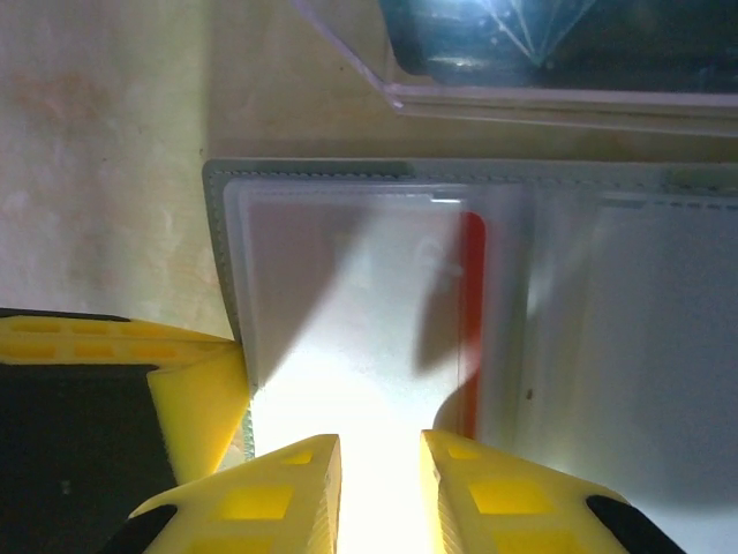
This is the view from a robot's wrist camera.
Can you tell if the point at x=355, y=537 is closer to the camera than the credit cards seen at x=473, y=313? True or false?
false

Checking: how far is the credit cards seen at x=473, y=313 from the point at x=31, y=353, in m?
0.088 metres

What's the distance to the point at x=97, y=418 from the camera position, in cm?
8.6 centimetres

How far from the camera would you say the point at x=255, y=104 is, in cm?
10.8 centimetres

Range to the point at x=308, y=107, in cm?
10.0 centimetres

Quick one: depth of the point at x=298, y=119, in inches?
4.0 inches

